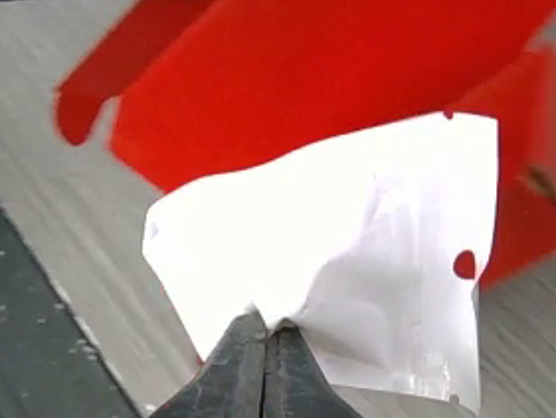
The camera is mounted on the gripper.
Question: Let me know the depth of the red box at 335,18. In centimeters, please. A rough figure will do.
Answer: 24 cm

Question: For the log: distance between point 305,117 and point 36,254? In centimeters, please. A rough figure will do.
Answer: 18 cm

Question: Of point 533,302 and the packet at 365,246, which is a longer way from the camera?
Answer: point 533,302

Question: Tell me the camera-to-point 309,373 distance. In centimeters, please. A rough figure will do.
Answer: 11 cm

